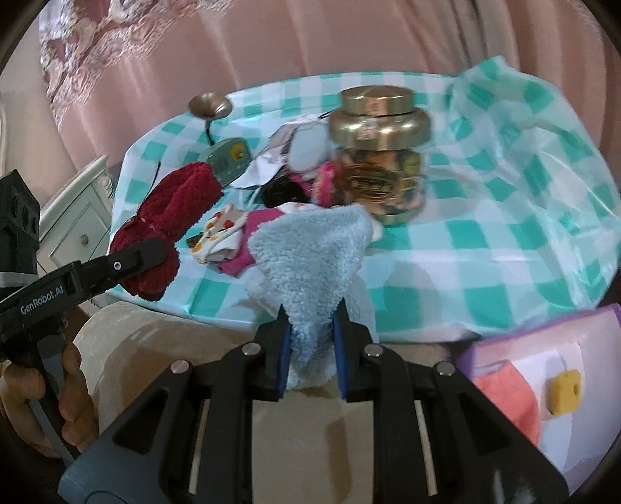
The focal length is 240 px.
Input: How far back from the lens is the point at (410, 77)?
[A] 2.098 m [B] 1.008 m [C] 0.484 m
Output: C
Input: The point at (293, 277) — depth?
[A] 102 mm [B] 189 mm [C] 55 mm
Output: A
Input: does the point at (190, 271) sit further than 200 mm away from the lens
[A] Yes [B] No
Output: A
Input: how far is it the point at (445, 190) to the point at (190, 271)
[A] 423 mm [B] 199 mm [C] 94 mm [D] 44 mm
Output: A
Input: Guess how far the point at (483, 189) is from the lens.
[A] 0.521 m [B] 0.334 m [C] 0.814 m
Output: B
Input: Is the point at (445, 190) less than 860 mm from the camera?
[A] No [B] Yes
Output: B
